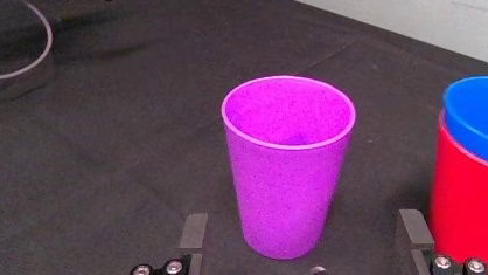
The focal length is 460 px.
Query: Give an estimate of the overall length of the purple cup.
A. 4.6 centimeters
B. 9.3 centimeters
C. 6.6 centimeters
D. 3.3 centimeters
Result: B
Query: How much jaw opening does the purple cup require?
A. 3.7 centimeters
B. 5.3 centimeters
Result: B
Query: Depth reading at the purple cup?
A. 25.8 centimeters
B. 14.0 centimeters
Result: A
